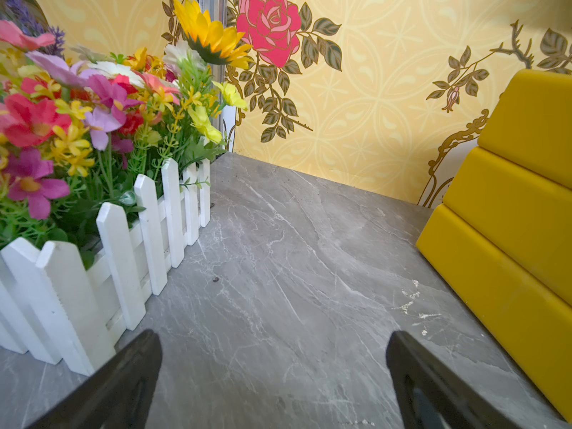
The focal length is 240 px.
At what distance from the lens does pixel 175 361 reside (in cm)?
19.3

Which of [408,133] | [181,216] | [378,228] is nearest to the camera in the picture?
[181,216]

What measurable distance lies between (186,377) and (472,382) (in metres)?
0.252

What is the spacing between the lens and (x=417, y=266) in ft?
1.138

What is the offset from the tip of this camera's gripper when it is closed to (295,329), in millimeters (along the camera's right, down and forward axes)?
(15, 57, 142)

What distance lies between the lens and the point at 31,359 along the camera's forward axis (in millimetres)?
171

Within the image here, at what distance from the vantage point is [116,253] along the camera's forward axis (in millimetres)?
158

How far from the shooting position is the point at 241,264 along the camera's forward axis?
28.8 cm

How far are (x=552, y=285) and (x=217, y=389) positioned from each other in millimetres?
292

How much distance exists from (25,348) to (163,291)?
10.2 centimetres

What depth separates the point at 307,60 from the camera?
0.444 m

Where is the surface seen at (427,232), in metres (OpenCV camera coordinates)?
(0.196, 0.023, 0.350)

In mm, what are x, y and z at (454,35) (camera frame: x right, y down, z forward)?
(264, -266, 390)

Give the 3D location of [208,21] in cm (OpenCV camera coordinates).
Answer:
(-6.4, -14.8, 18.8)

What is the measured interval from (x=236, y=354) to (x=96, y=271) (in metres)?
0.127

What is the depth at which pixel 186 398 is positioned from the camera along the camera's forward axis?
0.579 feet

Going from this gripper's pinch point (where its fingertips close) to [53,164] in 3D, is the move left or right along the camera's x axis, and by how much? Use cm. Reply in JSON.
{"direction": "left", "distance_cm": 10.9}

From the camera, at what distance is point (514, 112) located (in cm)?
25.0

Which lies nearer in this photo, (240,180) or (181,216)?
(181,216)

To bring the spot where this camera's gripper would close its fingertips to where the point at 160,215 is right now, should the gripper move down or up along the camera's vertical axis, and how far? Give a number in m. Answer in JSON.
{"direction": "up", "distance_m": 0.047}

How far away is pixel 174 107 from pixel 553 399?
39.2 centimetres

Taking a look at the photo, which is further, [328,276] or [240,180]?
[240,180]

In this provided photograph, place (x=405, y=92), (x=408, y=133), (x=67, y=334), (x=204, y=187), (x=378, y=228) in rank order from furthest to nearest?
(x=408, y=133) → (x=405, y=92) → (x=378, y=228) → (x=204, y=187) → (x=67, y=334)

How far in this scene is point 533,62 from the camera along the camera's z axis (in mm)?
391

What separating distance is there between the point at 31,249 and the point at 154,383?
8.8 cm

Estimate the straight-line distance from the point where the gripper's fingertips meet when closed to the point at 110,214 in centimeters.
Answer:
12.5
